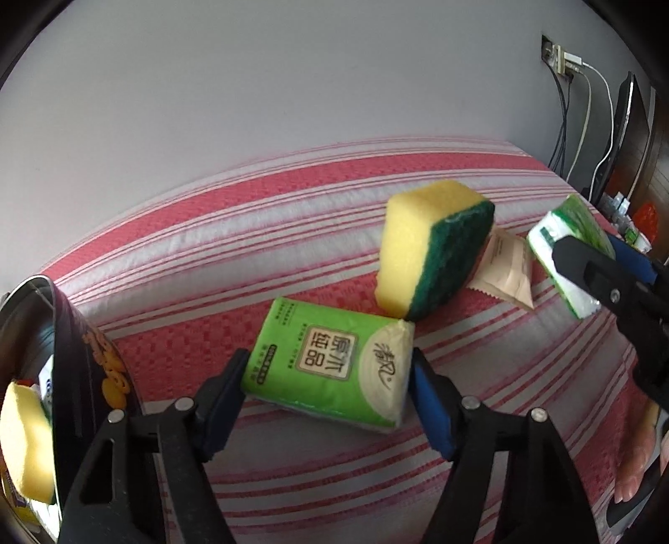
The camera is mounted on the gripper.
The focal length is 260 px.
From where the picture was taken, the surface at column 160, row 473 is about 8.2 centimeters away.
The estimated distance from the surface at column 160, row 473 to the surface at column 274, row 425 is 7.1 centimeters.
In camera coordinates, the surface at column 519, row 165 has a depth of 27.8 centimeters.
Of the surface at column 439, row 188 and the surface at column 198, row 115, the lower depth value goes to the surface at column 439, row 188.
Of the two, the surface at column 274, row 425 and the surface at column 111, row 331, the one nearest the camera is the surface at column 274, row 425.
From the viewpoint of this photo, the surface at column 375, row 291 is 14.5 centimeters away.
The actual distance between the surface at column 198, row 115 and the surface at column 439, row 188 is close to 26.8 centimeters.
